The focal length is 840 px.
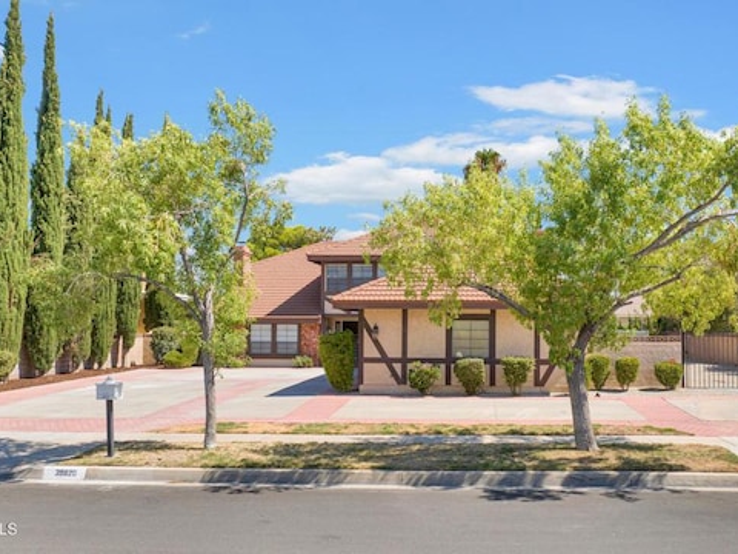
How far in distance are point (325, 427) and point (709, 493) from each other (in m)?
7.85

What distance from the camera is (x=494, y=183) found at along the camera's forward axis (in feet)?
43.9

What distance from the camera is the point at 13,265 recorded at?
1041 inches

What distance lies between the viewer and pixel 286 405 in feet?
68.8

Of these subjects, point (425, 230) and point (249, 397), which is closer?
point (425, 230)

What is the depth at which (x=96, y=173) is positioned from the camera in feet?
43.0

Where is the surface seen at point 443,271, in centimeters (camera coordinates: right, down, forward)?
(114, -8, 1291)

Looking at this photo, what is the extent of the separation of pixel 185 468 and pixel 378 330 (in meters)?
12.3

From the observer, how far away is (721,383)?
25.0m

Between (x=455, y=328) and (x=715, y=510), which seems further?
(x=455, y=328)

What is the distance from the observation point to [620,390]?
918 inches

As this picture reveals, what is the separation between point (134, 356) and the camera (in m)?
39.4

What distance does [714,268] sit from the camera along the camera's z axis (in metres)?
12.5

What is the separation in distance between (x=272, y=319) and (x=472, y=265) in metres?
25.6

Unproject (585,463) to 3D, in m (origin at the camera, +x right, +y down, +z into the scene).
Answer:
(3.09, 2.67, 11.93)

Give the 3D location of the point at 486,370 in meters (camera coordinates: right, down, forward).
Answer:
(3.29, 2.60, 23.50)

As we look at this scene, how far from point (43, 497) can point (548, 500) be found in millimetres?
6290

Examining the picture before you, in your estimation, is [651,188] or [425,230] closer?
[651,188]

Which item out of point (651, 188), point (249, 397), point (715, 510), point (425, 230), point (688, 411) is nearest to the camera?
point (715, 510)

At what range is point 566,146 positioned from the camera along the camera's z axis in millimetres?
12513

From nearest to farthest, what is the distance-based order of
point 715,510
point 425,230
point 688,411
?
point 715,510 → point 425,230 → point 688,411

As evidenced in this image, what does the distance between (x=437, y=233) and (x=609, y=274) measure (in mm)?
2947

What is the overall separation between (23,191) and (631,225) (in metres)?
20.9
